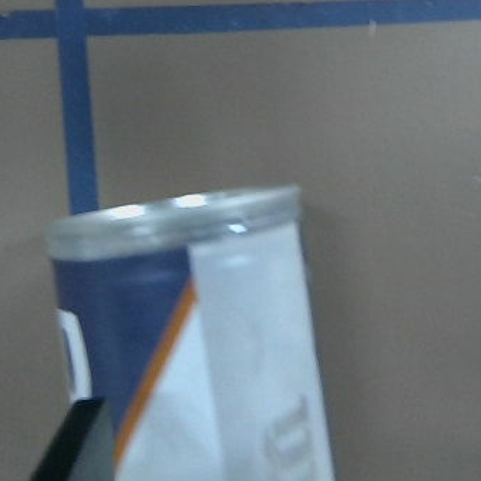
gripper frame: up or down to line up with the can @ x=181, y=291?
Move the gripper up.
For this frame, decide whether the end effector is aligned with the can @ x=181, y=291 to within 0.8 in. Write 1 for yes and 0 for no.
0
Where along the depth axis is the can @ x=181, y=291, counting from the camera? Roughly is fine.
The depth is 7 in.
